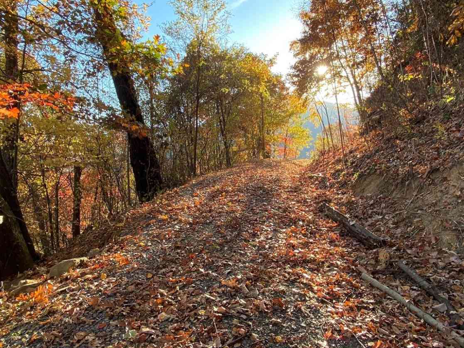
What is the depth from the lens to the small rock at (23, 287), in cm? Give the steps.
Edges: (10, 291), (41, 282)
True span across the line of sight ≈ 36.8 cm
Span in pixels = √((41 − 10)² + (291 − 282)²) = 32 px
Focal length ≈ 270 px
Depth = focal length × true span / span in pixels = 270 × 36.8 / 32 = 310.5 cm
